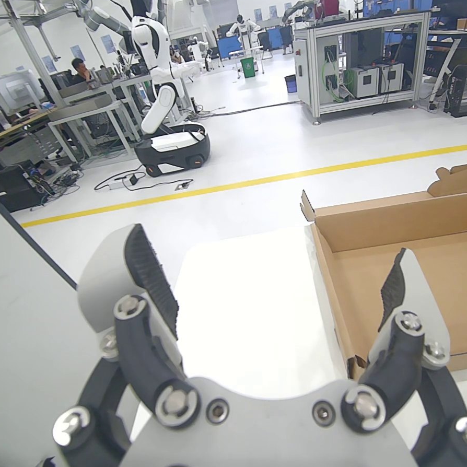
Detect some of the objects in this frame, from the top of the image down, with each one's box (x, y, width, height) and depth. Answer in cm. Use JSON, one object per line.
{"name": "metal frame equipment cart", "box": [294, 11, 136, 114], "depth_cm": 254.3}
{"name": "white humanoid robot", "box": [226, 14, 35, 36], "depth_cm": 555.1}
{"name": "blue partition panel", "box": [266, 27, 17, 23], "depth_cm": 557.8}
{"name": "white humanoid robot", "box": [188, 36, 21, 35], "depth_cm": 581.0}
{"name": "blue partition panel", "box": [218, 37, 24, 22], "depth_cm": 580.6}
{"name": "green trash bin", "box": [240, 57, 15, 21], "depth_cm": 554.5}
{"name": "blue trash bin", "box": [285, 75, 12, 19], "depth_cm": 403.5}

